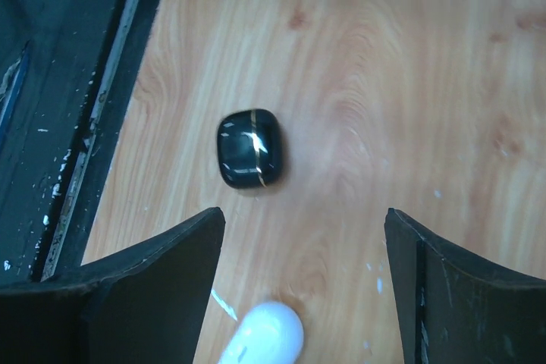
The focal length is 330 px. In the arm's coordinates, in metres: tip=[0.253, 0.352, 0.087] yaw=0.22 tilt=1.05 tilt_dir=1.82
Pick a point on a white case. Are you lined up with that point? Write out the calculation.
White case: pixel (264, 337)
Spot straight below the gripper: (312, 224)
Offset right in the picture: about -0.027 m
Offset up in the picture: about -0.067 m
Picture right, in the arm's axes = (cos(yaw), sin(yaw)) = (cos(0.22), sin(0.22)) = (0.976, 0.218)
Picture up, in the arm's axes = (-sin(yaw), cos(yaw)) = (-0.218, 0.976)
Move = offset right * picture right + offset up * picture up = -0.027 * (0.976, 0.218) + (-0.067) * (-0.218, 0.976) = (-0.012, -0.071) m
Target = tip + move = (0.253, 0.352) + (-0.012, -0.071) = (0.241, 0.281) m
Distance to move = sqrt((-0.012)^2 + (-0.071)^2) = 0.072 m
Lined up (within 0.02 m)? 0.072 >= 0.02, so no
